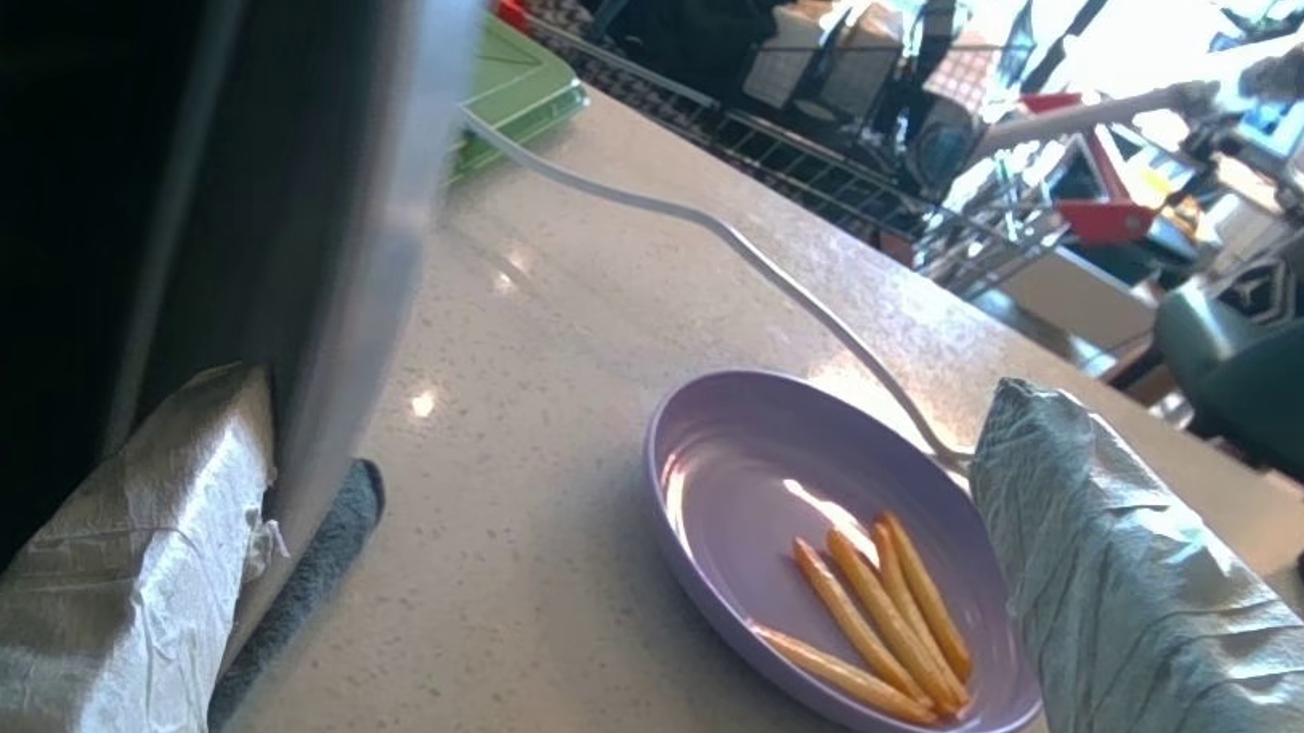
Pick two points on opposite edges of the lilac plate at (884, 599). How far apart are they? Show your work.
True size ≈ 18.9 cm
Endpoints: (659, 409), (1029, 722)
Size in the image = √((1029 - 659)² + (722 - 409)²) = 485 px
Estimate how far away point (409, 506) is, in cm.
37.0
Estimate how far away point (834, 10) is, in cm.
117.3
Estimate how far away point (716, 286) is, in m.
0.591
